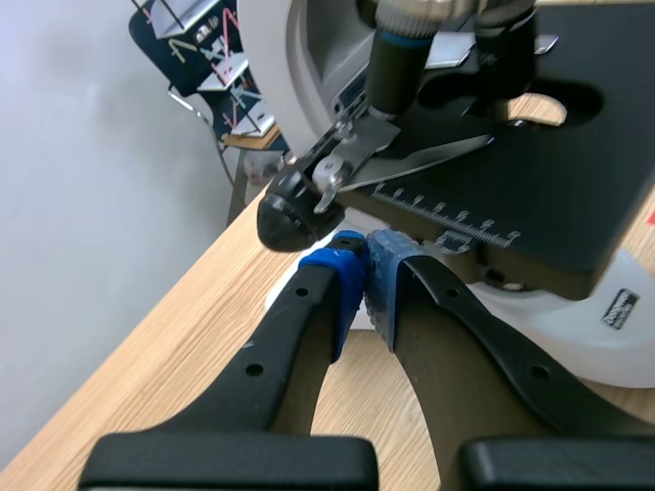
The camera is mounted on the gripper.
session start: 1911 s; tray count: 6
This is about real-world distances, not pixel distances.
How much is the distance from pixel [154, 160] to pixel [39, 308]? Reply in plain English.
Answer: My estimate is 0.536 metres.
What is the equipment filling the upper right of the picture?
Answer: A microscope
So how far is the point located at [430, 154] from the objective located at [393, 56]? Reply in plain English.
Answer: Around 0.043 metres, point to point.
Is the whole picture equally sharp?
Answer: No, the central parts are fairly clear, while the upper left background looks softer.
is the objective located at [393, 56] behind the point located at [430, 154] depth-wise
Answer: nope
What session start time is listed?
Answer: The session start is listed as 1911 s.
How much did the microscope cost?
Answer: The photo can't tell me that.
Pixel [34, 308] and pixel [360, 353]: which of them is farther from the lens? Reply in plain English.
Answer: The more distant is pixel [34, 308].
